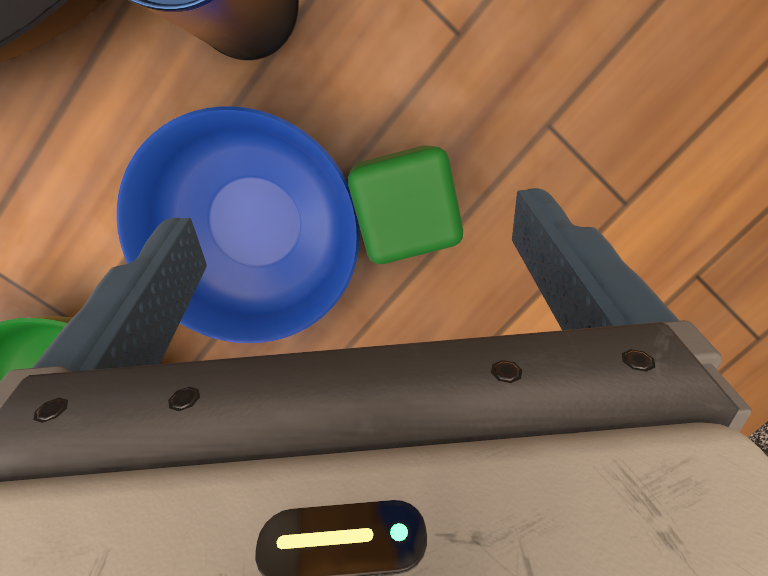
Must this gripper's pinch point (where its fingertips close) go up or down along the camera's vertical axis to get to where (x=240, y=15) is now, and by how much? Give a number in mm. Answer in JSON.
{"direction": "up", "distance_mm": 98}

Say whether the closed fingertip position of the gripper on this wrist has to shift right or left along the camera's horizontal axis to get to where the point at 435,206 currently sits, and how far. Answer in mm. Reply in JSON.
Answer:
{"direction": "right", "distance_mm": 38}

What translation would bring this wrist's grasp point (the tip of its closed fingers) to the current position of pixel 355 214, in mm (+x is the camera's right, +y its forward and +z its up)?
(-7, 106, 22)

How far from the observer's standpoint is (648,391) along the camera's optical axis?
0.220 feet

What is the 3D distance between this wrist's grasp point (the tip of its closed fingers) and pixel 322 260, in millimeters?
148

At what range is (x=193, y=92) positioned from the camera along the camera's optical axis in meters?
0.287

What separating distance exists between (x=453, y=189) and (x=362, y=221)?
2.12 inches

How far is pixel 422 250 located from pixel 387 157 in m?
0.057

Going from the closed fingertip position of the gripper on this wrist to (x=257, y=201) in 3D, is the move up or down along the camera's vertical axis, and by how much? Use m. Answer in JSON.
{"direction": "up", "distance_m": 0.036}

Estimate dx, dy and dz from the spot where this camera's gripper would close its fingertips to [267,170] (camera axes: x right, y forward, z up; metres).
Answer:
(-0.065, 0.131, 0.054)

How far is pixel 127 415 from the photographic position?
0.229ft

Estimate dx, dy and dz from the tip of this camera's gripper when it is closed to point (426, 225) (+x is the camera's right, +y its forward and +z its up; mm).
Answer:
(33, 97, 14)

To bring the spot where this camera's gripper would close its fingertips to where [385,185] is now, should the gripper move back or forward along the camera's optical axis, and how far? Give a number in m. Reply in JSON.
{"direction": "forward", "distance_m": 0.090}

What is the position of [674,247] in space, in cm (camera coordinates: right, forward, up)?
(20.8, 33.0, 2.9)

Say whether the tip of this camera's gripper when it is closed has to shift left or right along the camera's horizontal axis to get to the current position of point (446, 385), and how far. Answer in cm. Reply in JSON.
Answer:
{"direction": "right", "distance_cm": 1.9}

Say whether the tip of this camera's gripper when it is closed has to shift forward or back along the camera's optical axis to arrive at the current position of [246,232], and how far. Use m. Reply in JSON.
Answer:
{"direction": "forward", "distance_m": 0.146}

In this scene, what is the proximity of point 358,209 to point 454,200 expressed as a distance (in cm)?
5.4

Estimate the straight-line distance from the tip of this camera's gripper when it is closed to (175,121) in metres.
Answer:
0.151

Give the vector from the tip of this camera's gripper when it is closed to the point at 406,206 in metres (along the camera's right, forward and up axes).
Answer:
(0.022, 0.094, 0.024)

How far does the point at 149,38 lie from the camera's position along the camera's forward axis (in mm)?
276
